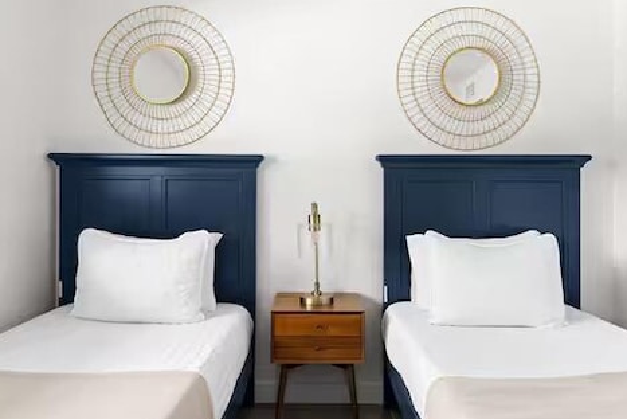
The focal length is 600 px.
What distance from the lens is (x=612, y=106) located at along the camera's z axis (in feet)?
10.9

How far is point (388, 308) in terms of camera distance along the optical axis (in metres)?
3.14

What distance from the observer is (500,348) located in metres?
2.34

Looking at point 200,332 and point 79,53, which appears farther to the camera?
point 79,53

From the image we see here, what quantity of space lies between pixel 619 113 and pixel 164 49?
99.3 inches

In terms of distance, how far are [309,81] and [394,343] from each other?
1.49 meters

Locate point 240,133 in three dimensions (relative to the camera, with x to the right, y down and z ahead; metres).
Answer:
(-0.40, -0.42, 3.33)

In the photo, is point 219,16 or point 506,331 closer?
point 506,331

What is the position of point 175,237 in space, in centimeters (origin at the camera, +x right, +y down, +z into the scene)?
(-75, 15, 328)

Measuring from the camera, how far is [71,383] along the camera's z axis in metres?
1.88

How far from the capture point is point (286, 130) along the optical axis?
131 inches

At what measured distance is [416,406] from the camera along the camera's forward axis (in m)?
2.17

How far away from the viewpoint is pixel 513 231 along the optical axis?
3260mm

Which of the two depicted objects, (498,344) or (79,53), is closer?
(498,344)

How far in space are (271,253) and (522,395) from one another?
180 centimetres

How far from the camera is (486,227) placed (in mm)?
3256

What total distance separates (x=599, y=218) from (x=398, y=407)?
1534 mm

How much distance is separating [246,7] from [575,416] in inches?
104

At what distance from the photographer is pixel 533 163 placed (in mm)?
3225

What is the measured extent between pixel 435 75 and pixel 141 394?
2339mm

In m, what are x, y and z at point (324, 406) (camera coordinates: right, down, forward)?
(0.06, 1.08, 3.29)
